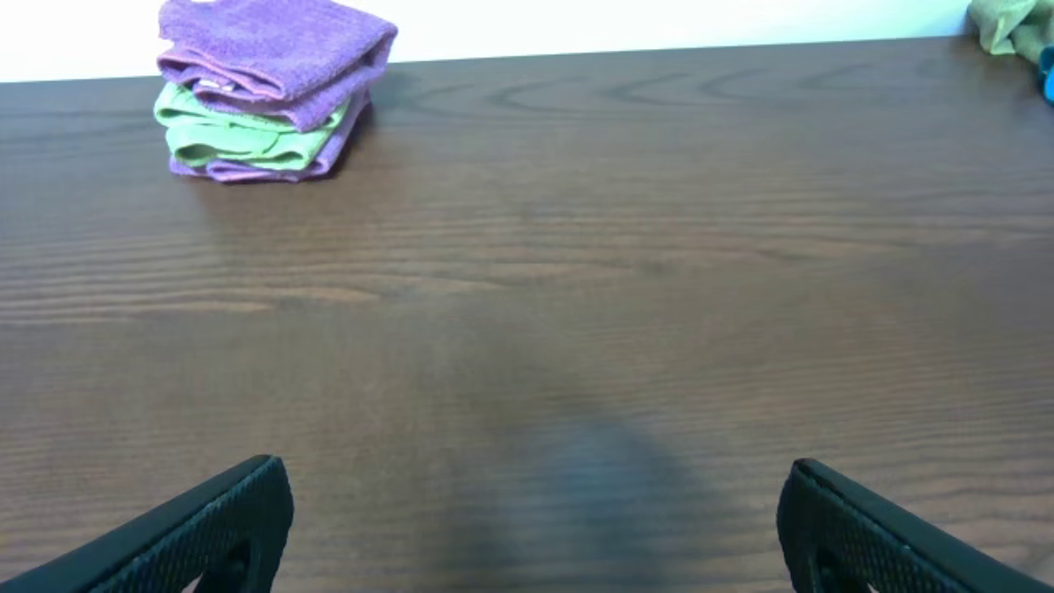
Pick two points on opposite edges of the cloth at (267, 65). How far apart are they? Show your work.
Actual size: about 15.9 cm
Edge pixels: (158, 65), (384, 65)
Size in the image = 384 - 158 = 226 px
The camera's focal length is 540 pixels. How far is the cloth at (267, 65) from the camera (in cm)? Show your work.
Depth = focal length * actual size / size in the image = 540 * 15.9 / 226 = 38.0 cm
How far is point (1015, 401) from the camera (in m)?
0.27
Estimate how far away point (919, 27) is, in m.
0.62
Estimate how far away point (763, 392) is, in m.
0.27
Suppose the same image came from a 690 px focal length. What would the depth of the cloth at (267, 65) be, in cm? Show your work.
Depth = focal length * actual size / size in the image = 690 * 15.9 / 226 = 48.5 cm
